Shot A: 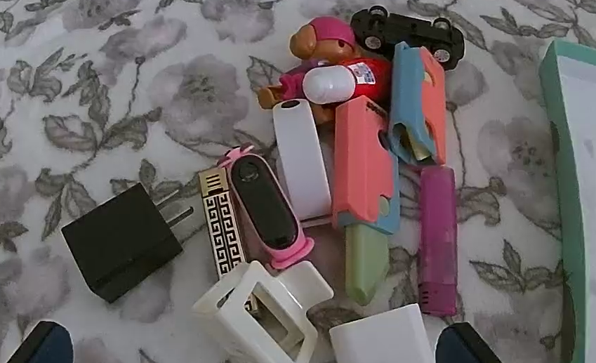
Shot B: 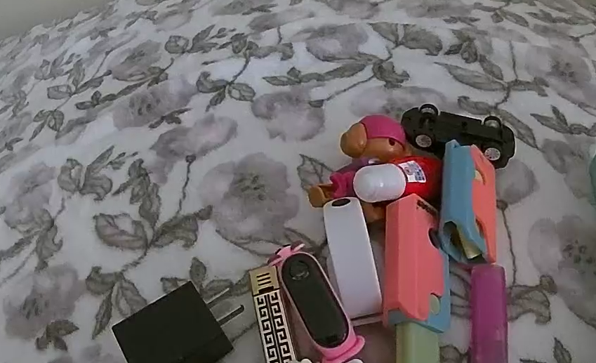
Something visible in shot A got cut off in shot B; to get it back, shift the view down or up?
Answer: Down.
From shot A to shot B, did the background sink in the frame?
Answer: Yes.
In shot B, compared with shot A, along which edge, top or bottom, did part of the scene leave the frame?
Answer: Bottom.
